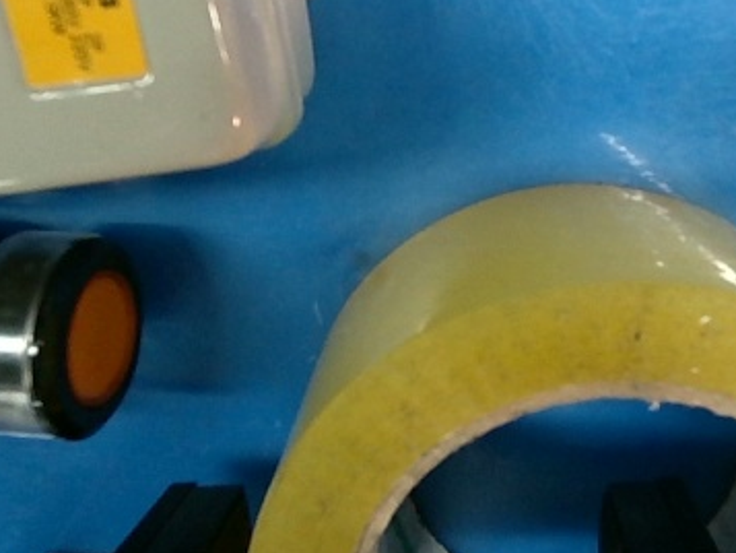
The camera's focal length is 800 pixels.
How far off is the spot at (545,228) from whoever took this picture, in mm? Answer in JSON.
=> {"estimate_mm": 124}
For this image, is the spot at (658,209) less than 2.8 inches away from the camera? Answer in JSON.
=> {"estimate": false}
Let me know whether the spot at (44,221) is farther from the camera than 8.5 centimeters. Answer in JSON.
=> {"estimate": true}
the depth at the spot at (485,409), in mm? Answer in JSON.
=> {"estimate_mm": 108}
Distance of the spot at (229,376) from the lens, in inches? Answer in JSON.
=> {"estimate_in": 6.5}
